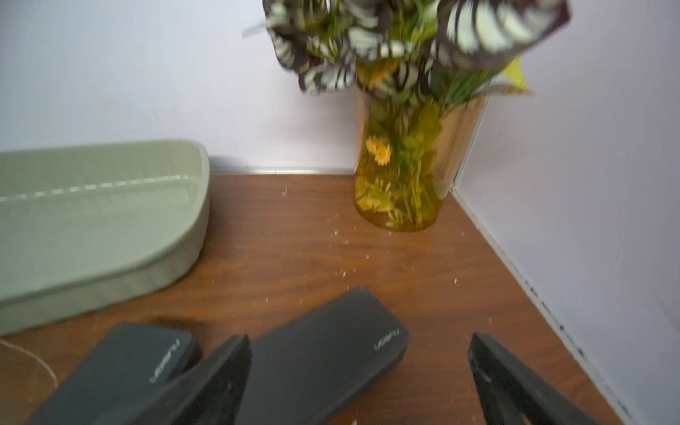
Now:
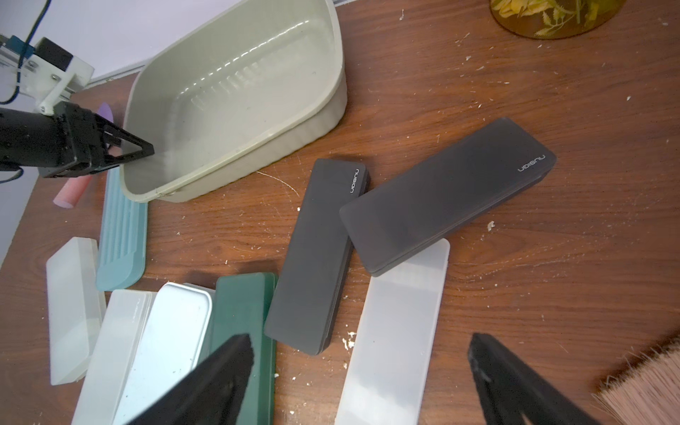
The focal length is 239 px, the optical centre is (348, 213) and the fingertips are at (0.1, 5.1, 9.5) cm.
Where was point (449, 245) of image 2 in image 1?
out of view
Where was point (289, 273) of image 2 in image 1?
out of view
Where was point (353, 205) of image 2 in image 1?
[149, 399]
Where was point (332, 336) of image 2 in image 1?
out of view
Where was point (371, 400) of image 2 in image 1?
out of view
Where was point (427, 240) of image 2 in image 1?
out of view
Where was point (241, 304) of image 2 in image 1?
out of view
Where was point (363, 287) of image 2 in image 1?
out of view
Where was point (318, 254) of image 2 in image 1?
out of view
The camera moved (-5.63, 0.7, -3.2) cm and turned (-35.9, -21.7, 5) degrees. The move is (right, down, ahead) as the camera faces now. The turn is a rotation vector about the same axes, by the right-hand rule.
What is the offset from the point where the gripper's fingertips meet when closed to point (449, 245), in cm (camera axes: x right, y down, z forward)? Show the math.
Match in image 1: out of view, so can't triangulate
Estimated depth ≈ 22.5 cm
Right of the camera ≈ 9.5 cm
Down from the camera ≈ 2.8 cm
Offset = (right, down, depth) − fingertips = (9.5, 2.8, 22.5) − (0.1, 5.1, 9.5) = (9.4, -2.3, 13.0) cm
If I closed now, would that point be between the fingertips? no
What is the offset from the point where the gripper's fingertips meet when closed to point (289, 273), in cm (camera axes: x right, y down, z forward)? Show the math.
Match in image 1: out of view, so can't triangulate
Estimated depth ≈ 26.3 cm
Right of the camera ≈ -6.5 cm
Down from the camera ≈ 6.2 cm
Offset = (right, down, depth) − fingertips = (-6.5, 6.2, 26.3) − (0.1, 5.1, 9.5) = (-6.6, 1.1, 16.8) cm
If I closed now, would that point be between the fingertips? no
